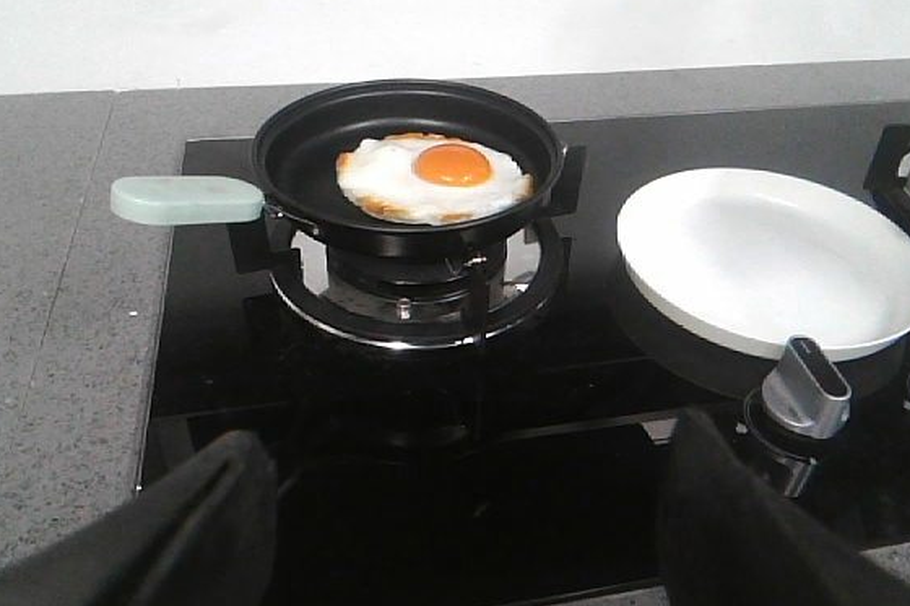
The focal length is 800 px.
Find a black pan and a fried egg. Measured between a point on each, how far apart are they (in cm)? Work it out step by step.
Black pan: at (304, 158), depth ≈ 45.9 cm
Fried egg: at (434, 176), depth ≈ 43.6 cm
Gap across the image ≈ 7.7 cm
Depth gap = 45.9 - 43.6 = 2.3 cm
Straight-line distance = √(gap across the image² + depth gap²) = √(7.7² + 2.3²) = 8.0 cm
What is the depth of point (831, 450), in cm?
39.1
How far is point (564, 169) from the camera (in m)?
0.492
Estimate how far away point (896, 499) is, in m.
0.372
